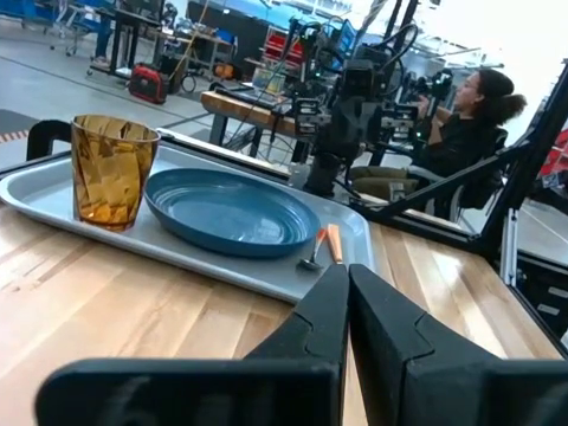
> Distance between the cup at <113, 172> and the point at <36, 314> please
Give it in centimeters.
16.0 cm.
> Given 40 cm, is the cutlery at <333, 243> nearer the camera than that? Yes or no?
No.
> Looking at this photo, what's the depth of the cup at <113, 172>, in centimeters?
42.0 cm.
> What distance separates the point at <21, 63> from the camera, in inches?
185.6 in.
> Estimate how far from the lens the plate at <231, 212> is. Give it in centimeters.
59.3 cm.
